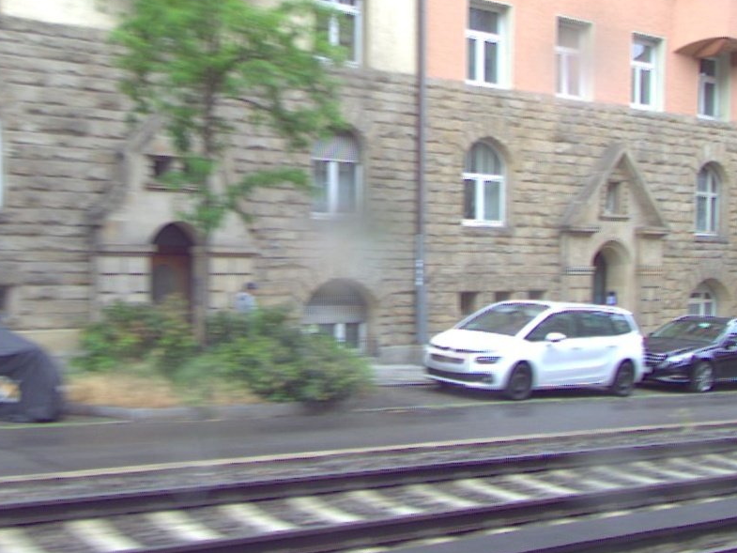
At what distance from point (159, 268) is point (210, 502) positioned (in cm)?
1244

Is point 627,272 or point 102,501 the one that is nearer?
point 102,501

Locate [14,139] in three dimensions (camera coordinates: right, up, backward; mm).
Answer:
(-6141, 2343, -15418)

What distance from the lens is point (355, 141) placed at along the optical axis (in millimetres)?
20925

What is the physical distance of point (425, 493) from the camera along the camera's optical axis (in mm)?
8363

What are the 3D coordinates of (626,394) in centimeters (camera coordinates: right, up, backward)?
(443, -204, -1760)

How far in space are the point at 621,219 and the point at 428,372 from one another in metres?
11.9

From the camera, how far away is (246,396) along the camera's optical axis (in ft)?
42.9

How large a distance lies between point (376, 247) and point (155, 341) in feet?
28.1

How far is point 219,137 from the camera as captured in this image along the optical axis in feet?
49.2

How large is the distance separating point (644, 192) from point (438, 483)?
19835 mm

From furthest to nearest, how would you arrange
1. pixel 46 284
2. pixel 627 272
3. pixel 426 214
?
pixel 627 272 → pixel 426 214 → pixel 46 284

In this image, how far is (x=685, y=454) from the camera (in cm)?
1124

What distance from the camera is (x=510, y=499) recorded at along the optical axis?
27.5 feet

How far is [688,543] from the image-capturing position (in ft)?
22.9

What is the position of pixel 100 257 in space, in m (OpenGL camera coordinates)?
(-4.83, 0.35, -16.24)

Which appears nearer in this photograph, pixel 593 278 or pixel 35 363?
pixel 35 363

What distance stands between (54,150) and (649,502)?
1170cm

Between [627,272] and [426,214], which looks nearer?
[426,214]

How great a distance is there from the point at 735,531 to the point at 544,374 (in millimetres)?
9855

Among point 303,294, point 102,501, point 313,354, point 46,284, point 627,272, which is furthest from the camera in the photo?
point 627,272

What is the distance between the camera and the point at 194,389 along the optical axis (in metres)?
12.8

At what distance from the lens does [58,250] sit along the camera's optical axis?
52.4 feet
